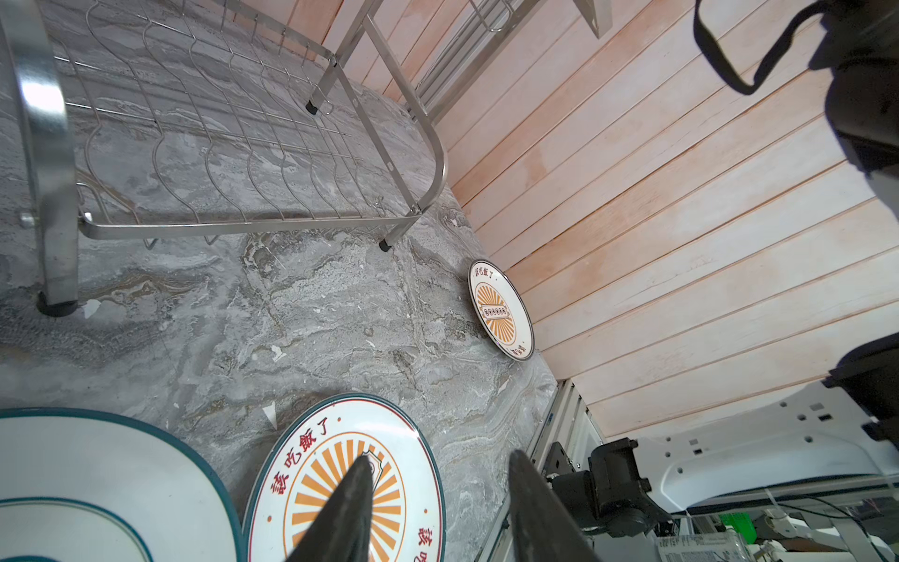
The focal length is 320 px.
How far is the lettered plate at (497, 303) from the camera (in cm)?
55.9
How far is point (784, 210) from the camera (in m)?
0.519
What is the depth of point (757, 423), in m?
0.313
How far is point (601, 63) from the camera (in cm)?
59.9
